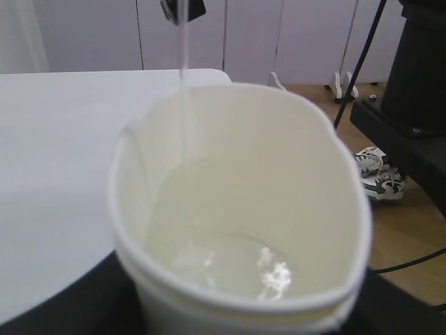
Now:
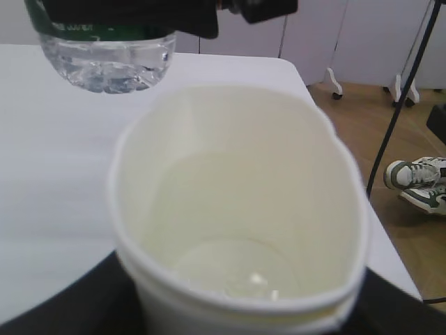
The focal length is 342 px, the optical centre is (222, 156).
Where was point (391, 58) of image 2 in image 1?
[329, 58]
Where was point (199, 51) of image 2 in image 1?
[143, 68]
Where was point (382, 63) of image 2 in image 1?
[320, 63]
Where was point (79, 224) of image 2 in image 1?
[6, 263]
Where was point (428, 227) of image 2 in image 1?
[379, 213]
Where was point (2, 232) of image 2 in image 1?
out of view
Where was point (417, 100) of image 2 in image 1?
[356, 95]
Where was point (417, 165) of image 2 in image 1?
[361, 155]
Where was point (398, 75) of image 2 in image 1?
[336, 74]
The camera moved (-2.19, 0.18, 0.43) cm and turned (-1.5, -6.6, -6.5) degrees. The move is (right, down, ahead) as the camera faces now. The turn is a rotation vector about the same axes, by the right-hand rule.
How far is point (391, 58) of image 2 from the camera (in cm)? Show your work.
Same point in image 1: (329, 58)
Lens distortion: small
Without the rotation = (329, 58) rotated by (1.5, 6.6, 6.5) degrees = (387, 59)
Shift in x = 387 - 391 = -4 px, too small to triangulate
Depth by eye ≈ 195.4 cm
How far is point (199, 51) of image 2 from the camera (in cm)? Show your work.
Same point in image 1: (143, 68)
Lens distortion: small
Without the rotation = (143, 68) rotated by (1.5, 6.6, 6.5) degrees = (194, 54)
Shift in x = 194 - 199 = -5 px, too small to triangulate
Depth by eye ≈ 163.3 cm
